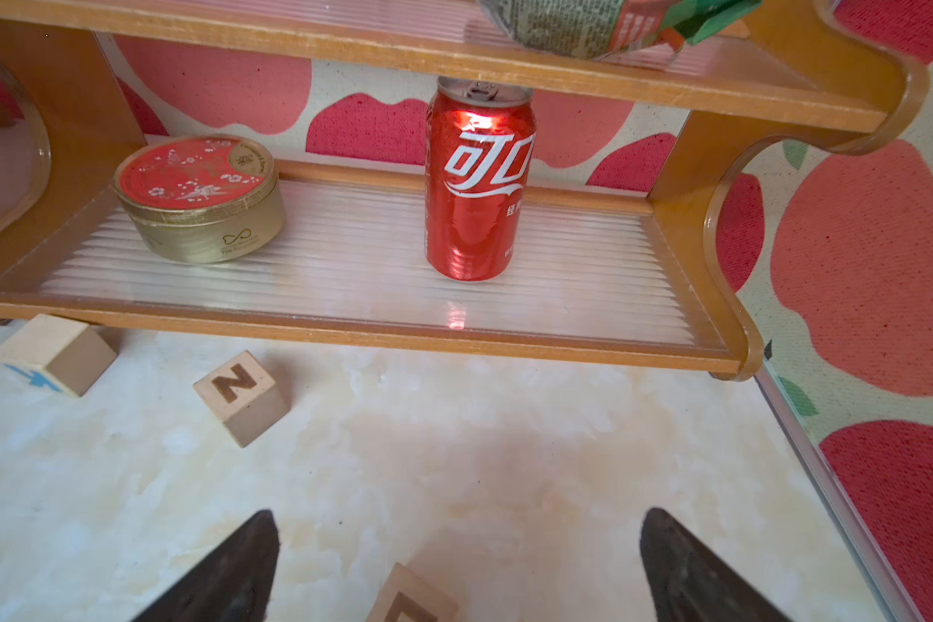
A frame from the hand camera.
1. If you stood in front of the camera looking at it, would the cube at (56,352) be on your left?
[a] no
[b] yes
[a] no
2. Say the cube at (56,352) is blown rightward. Does it drift toward the edge or the middle of the image?
[a] the edge
[b] the middle
[b] the middle
